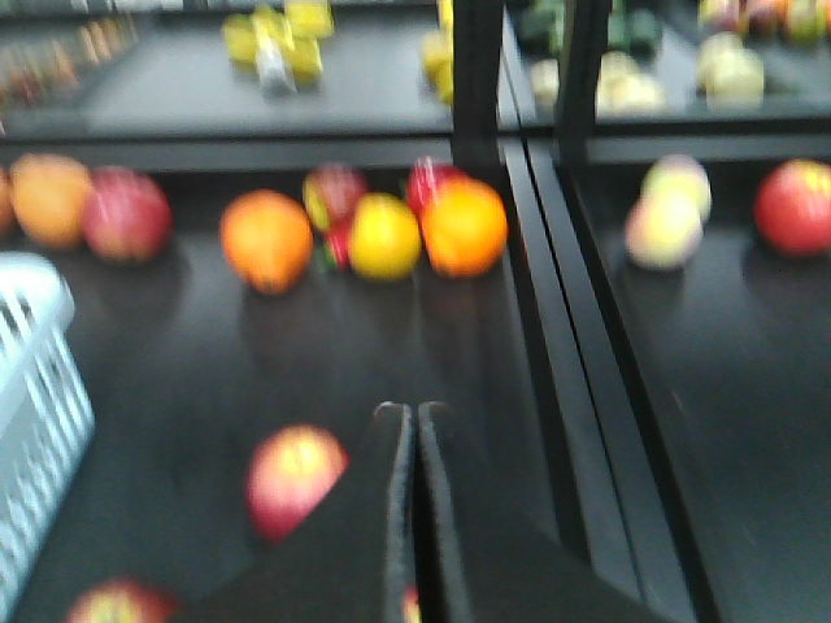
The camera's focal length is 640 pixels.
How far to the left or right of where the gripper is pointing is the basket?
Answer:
Left: 263 millimeters.
